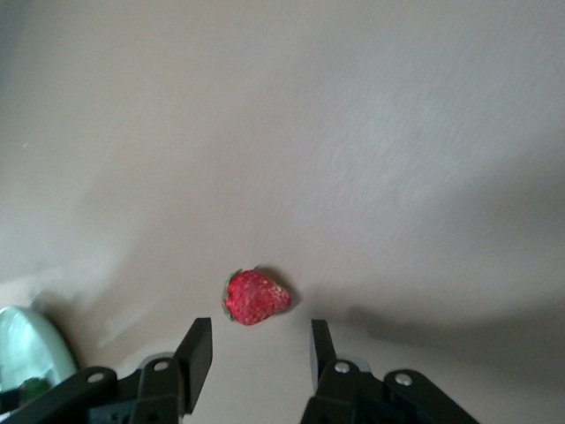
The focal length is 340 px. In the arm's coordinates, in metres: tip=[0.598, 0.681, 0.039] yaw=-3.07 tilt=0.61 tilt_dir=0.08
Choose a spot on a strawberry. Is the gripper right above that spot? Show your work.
Strawberry: pixel (252, 298)
Where the gripper would land: (307, 308)
Offset right in the picture ≈ -0.020 m
Offset up in the picture ≈ 0.010 m
Picture right, in the arm's axes = (cos(yaw), sin(yaw)) = (cos(-3.07), sin(-3.07)) = (-0.997, -0.072)
Picture up, in the arm's axes = (-sin(yaw), cos(yaw)) = (0.072, -0.997)
Move = offset right × picture right + offset up × picture up = -0.020 × (-0.997, -0.072) + 0.010 × (0.072, -0.997) = (0.021, -0.009) m
Goal = tip + move = (0.598, 0.681) + (0.021, -0.009) = (0.619, 0.672) m
Length of the move = √(0.021² + (-0.009)²) = 0.023 m
Lined up (within 0.02 m)? 0.023 ≥ 0.02, so no
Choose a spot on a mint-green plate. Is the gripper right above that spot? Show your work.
Mint-green plate: pixel (33, 351)
Where the gripper would land: (307, 308)
Offset right in the picture ≈ -0.339 m
Offset up in the picture ≈ -0.117 m
Picture right, in the arm's axes = (cos(yaw), sin(yaw)) = (cos(-3.07), sin(-3.07)) = (-0.997, -0.072)
Picture up, in the arm's axes = (-sin(yaw), cos(yaw)) = (0.072, -0.997)
Move = offset right × picture right + offset up × picture up = -0.339 × (-0.997, -0.072) + (-0.117) × (0.072, -0.997) = (0.330, 0.141) m
Goal = tip + move = (0.598, 0.681) + (0.330, 0.141) = (0.928, 0.822) m
Length of the move = √(0.330² + 0.141²) = 0.359 m
Lined up (within 0.02 m)? 0.359 ≥ 0.02, so no
